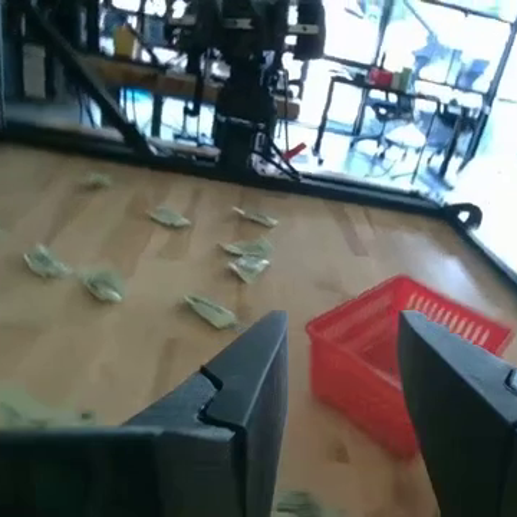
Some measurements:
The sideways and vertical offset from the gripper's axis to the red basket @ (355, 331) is 2.7 centimeters to the right and 13.7 centimeters down.
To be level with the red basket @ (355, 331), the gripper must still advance 24.2 centimeters.
